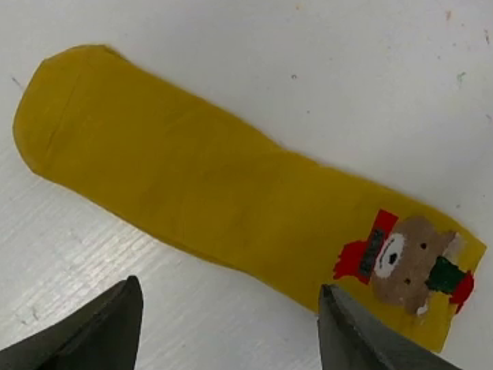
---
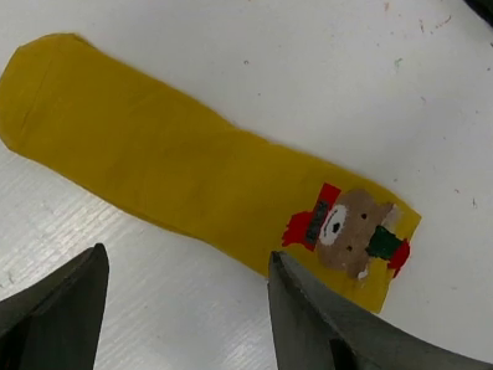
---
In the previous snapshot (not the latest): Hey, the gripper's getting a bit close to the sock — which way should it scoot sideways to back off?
right
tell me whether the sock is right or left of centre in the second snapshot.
left
